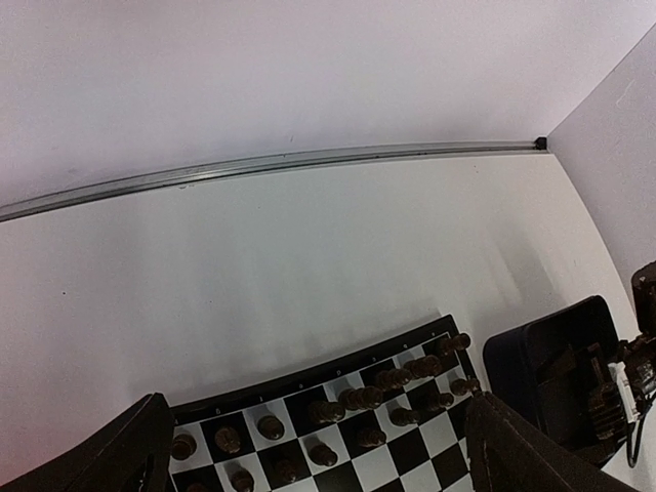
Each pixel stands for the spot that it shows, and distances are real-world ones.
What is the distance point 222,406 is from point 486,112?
47.9cm

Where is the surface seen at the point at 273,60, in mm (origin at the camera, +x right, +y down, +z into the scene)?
(-38, -150, 263)

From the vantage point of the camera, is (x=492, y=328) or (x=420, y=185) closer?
(x=492, y=328)

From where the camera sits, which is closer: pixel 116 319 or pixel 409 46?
pixel 116 319

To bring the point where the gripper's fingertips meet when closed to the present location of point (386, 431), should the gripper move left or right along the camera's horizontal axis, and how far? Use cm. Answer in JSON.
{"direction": "right", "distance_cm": 5.4}

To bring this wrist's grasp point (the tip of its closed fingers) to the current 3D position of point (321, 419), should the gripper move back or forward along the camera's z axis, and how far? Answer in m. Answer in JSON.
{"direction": "forward", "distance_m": 0.129}

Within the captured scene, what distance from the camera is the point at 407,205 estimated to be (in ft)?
1.221

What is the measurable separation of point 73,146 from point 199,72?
13.3cm

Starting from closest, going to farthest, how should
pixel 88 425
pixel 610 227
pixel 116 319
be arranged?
1. pixel 88 425
2. pixel 116 319
3. pixel 610 227

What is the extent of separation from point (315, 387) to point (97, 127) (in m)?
0.279

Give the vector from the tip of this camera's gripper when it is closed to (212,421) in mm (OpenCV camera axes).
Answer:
(-74, 74, 121)

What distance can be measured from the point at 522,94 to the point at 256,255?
16.96 inches

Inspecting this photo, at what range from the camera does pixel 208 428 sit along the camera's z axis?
0.211 m

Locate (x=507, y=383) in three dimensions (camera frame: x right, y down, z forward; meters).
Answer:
(0.180, 0.136, 0.279)

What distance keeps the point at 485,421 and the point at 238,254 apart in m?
0.246

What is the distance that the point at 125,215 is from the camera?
28.1 cm

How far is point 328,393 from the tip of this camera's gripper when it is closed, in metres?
0.164

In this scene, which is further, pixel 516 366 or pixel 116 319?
pixel 516 366

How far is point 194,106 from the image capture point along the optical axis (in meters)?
0.275

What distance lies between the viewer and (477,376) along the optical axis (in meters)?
0.284

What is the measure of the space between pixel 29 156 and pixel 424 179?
0.421 meters

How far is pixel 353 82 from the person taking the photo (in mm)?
316

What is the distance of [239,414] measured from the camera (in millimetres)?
221

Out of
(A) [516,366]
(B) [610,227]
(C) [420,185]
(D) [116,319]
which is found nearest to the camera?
(D) [116,319]

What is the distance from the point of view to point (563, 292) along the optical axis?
0.387m

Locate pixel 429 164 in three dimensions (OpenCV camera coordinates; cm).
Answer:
(14.0, -9.5, 41.4)

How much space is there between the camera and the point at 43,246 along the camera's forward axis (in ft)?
0.801
